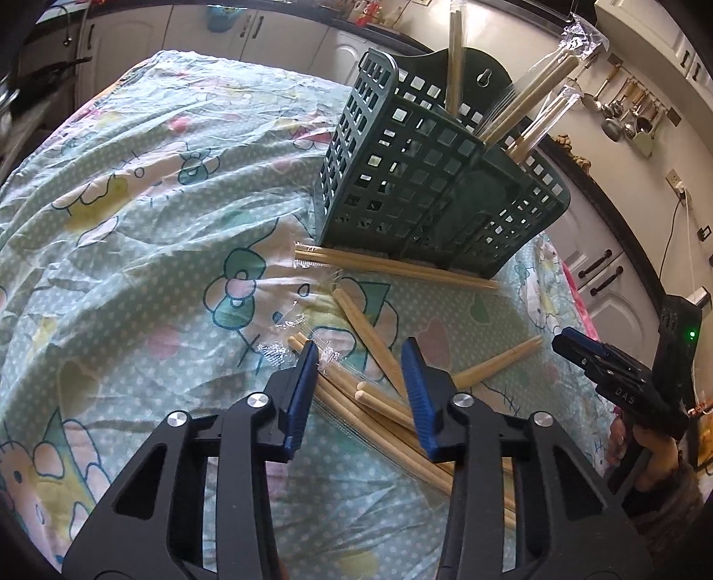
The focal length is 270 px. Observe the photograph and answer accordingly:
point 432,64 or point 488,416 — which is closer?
point 488,416

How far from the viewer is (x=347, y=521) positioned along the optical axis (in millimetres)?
88

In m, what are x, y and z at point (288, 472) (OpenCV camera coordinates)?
(-0.029, 0.079, 0.094)

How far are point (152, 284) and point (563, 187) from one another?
0.291 m

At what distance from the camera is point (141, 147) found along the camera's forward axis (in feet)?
0.503

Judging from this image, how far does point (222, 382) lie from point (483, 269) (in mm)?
228

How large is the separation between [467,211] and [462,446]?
0.502 ft

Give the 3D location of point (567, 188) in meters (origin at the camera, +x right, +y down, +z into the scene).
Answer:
(0.176, -0.079, 0.167)

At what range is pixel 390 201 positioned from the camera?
157 millimetres

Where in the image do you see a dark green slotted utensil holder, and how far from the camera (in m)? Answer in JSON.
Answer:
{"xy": [428, 178], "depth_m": 0.145}

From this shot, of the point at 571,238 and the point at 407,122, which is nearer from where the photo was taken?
the point at 407,122

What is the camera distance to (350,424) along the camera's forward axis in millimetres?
118

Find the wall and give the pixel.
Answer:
[630,189]

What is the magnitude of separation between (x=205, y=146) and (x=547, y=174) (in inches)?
11.61

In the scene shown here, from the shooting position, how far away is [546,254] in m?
0.379

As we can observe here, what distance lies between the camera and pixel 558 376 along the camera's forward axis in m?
0.215

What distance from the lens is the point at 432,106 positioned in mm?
167

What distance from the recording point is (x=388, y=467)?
111mm

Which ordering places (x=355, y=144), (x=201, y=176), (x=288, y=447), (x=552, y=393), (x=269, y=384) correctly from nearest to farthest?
(x=288, y=447), (x=269, y=384), (x=355, y=144), (x=201, y=176), (x=552, y=393)
